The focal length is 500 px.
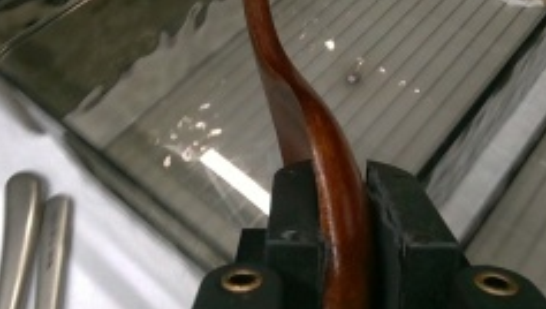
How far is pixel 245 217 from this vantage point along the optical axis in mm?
226

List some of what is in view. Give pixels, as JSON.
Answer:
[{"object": "spoon", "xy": [307, 153]}]

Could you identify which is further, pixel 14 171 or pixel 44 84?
pixel 14 171

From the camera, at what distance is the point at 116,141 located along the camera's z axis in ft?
0.85

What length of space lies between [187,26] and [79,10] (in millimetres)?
63

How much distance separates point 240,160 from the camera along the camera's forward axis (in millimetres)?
243

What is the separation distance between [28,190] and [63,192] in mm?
15

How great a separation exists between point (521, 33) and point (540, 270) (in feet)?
0.45

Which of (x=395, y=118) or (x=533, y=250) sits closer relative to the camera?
(x=533, y=250)

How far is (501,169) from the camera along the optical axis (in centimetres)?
22.7

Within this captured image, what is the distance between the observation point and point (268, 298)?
0.07m

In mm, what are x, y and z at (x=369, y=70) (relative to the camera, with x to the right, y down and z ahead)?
(52, -45, 269)

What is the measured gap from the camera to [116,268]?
219 millimetres

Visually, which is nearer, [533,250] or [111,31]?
[533,250]

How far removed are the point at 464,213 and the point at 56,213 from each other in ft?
0.61

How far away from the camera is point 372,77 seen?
0.874ft

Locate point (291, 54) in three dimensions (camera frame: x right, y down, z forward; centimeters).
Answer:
(1.1, -5.6, 28.1)

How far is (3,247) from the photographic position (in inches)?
8.90
